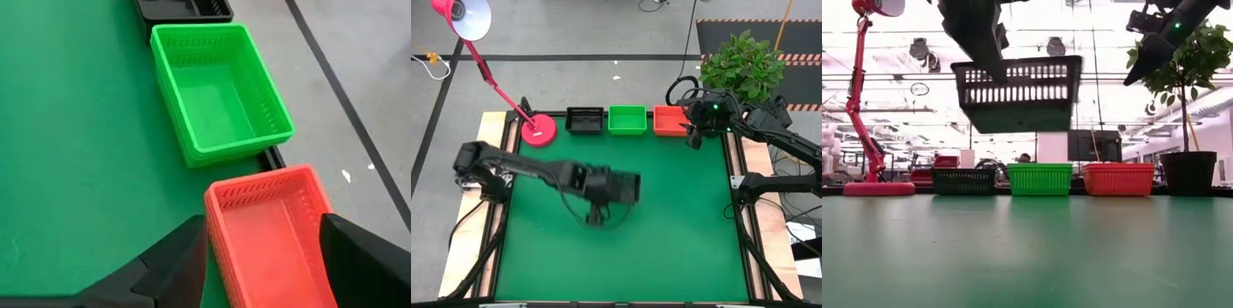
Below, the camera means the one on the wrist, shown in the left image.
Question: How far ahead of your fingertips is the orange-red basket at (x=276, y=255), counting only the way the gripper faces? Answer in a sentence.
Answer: Moving straight along its axis, the tool tip reaches the level of the orange-red basket at (x=276, y=255) after 19.7 cm.

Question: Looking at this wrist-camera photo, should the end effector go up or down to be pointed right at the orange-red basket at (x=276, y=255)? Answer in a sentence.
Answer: As shown by the wrist cam, the gripper reaches the orange-red basket at (x=276, y=255) in aim by moving down.

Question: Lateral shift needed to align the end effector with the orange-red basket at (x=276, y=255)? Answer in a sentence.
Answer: Centering the tool tip on the orange-red basket at (x=276, y=255) calls for a sideways translation of 3.6 cm to the right.

